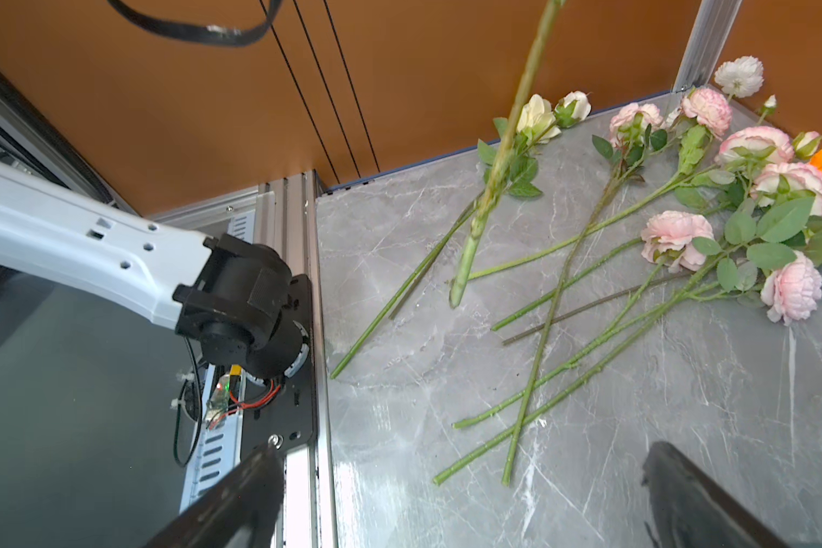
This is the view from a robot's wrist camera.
Moving straight along its axis, the tool tip reaches the level of the green leaf at x=782, y=222 after 27.7cm.
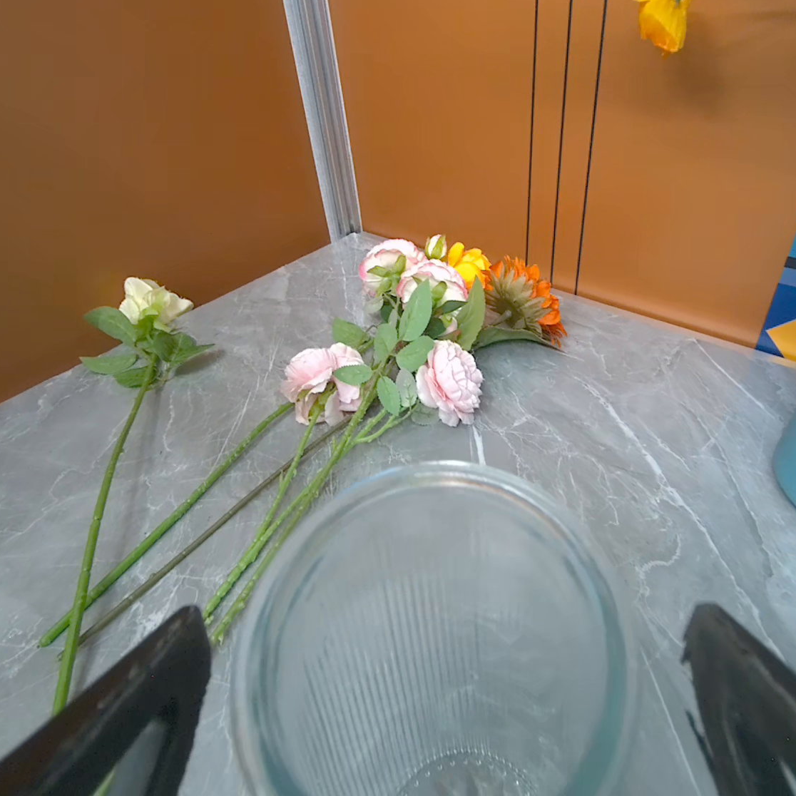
Moving straight along its axis, the tool tip reaches the level of the orange flower at x=523, y=307 after 37.6cm.
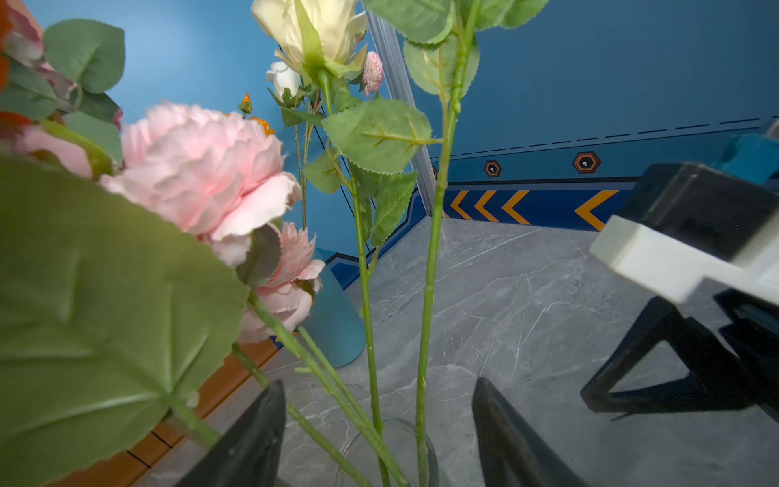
Moving straight along its axis, the tool tip reaches the level of the flower stem at x=466, y=37 after 8.8cm.
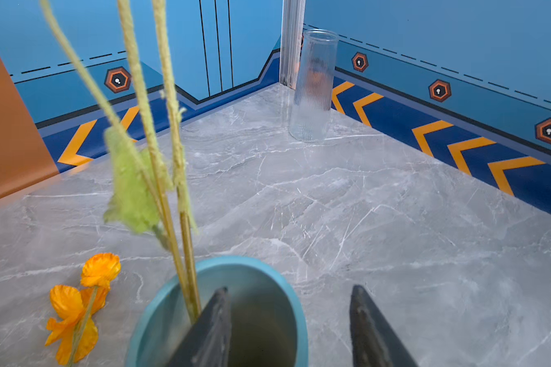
Moving straight along its axis, the tool tip reaches the level of the light blue vase after 2.8cm.
